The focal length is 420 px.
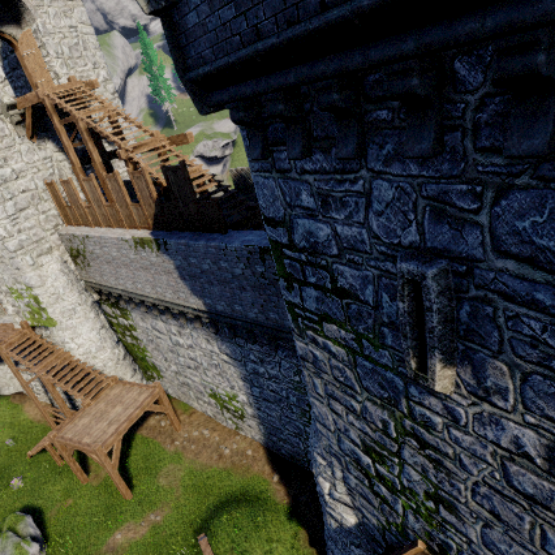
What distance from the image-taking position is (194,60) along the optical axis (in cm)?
636

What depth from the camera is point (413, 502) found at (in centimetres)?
738

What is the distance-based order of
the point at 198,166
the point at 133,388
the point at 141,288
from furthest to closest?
the point at 133,388 > the point at 141,288 > the point at 198,166

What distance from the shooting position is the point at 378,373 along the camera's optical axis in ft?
21.7

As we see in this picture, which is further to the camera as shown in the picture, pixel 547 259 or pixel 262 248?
pixel 262 248

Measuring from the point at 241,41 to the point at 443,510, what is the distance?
7492 mm

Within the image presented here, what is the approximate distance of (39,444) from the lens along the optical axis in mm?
19154

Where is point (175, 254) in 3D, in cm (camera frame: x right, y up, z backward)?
(-344, 69, -1396)

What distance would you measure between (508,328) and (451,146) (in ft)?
6.23

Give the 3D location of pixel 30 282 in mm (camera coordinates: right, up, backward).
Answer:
(-11568, -279, -19049)

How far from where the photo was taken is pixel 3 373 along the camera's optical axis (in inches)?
989

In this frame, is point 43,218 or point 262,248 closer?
point 262,248

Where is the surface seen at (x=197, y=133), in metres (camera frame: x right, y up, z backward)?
(-14.12, 24.37, -75.62)

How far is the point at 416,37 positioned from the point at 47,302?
2030 centimetres

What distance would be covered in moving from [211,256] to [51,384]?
42.1 feet

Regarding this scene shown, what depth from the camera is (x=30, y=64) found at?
20622mm

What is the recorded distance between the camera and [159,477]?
1763 centimetres

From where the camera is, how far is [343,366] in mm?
7468

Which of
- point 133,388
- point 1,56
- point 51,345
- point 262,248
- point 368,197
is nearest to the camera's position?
point 368,197

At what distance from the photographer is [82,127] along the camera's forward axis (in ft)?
54.9

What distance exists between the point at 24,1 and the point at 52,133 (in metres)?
5.31

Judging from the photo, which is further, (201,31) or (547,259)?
(201,31)

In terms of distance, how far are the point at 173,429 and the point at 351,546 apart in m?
11.7
